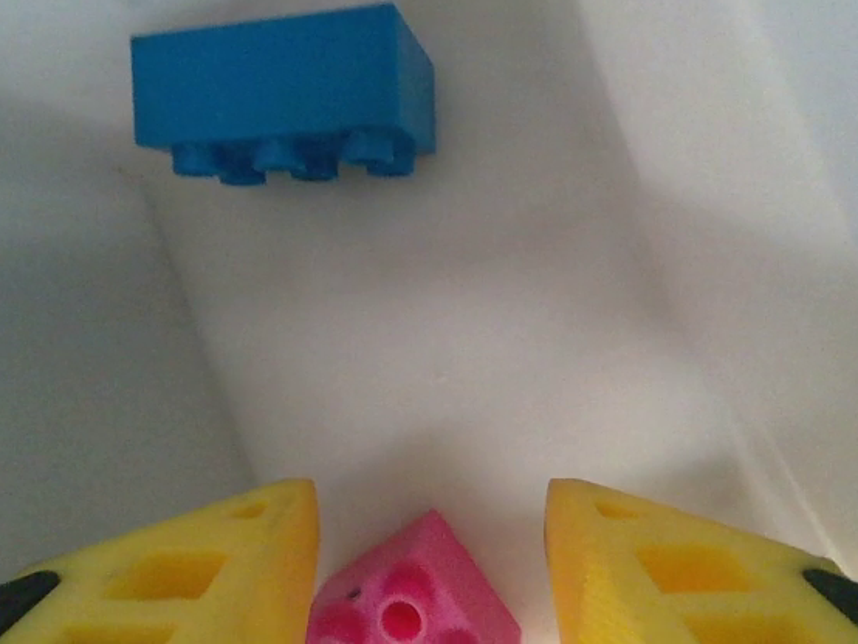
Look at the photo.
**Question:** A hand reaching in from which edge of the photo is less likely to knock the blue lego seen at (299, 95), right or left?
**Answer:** right

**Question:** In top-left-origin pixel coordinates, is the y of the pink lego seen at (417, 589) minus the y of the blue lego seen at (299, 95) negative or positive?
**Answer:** positive

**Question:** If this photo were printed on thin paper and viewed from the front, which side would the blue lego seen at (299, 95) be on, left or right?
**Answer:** left

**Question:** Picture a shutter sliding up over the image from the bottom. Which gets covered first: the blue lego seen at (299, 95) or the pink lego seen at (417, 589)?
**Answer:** the pink lego

